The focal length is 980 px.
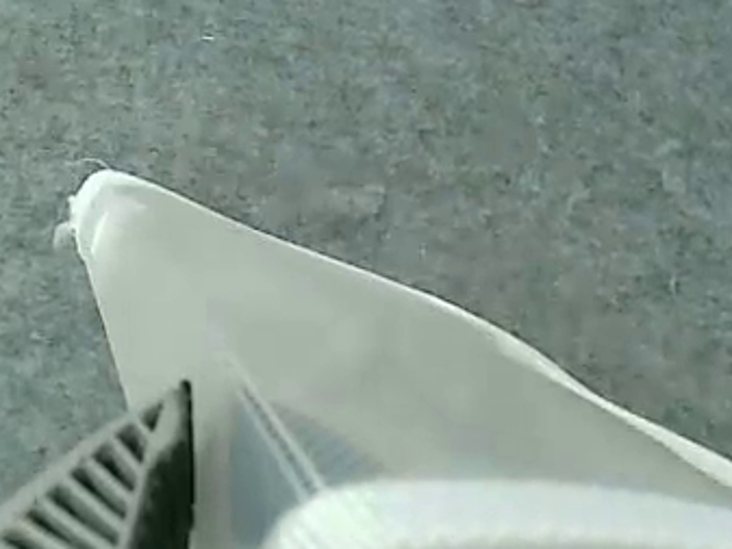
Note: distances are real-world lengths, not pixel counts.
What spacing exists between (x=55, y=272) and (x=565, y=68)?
190mm

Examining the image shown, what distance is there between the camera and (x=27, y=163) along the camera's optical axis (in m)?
0.292

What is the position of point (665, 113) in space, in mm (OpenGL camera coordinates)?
(104, 56, -351)

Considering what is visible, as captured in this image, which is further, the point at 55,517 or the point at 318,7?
the point at 318,7

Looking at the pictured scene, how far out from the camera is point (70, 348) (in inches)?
10.49

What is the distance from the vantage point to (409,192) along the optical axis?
31.7cm

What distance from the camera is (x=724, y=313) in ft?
1.030

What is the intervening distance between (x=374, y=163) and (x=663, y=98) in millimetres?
110

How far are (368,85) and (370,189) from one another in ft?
0.136

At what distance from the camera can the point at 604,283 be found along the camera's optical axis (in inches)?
12.31

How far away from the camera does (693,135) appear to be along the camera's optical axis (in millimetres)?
348

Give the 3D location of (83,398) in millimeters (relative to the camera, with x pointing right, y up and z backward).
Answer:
(-76, -34, -261)

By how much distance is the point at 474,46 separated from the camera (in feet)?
1.148

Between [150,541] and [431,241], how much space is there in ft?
0.704

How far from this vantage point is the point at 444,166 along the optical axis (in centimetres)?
32.4

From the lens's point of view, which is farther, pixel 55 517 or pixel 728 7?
pixel 728 7

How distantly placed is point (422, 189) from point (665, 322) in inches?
3.38

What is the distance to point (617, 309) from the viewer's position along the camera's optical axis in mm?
309

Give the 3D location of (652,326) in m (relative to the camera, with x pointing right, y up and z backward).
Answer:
(0.088, -0.016, -0.307)
